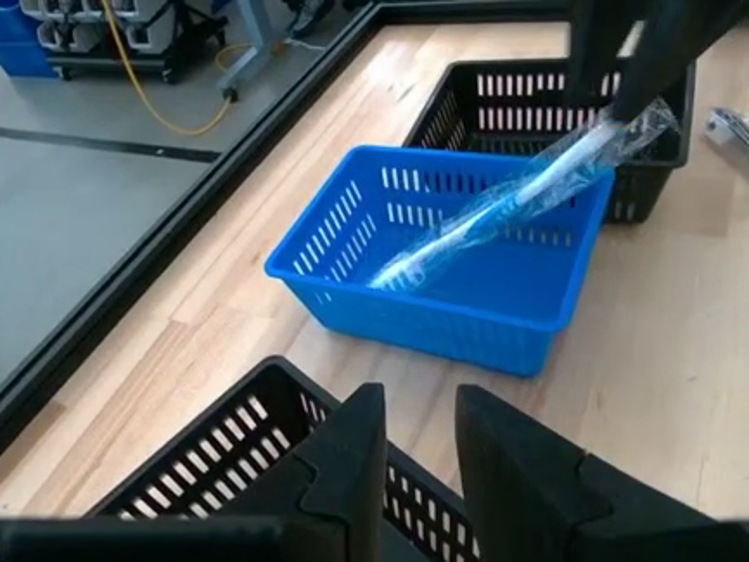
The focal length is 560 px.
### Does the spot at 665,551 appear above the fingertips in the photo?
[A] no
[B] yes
[A]

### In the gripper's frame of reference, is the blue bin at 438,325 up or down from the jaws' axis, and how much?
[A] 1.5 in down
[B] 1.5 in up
[A]

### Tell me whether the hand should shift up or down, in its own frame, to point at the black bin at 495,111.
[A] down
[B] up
[B]

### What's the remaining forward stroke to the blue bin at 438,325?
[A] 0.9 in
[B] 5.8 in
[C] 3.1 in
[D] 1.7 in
[B]

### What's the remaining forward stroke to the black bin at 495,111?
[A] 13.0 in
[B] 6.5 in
[A]

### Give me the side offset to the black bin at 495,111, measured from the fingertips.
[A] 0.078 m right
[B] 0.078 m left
[A]

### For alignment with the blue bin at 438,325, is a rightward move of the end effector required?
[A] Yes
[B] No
[A]

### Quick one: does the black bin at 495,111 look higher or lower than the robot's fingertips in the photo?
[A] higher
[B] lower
[A]

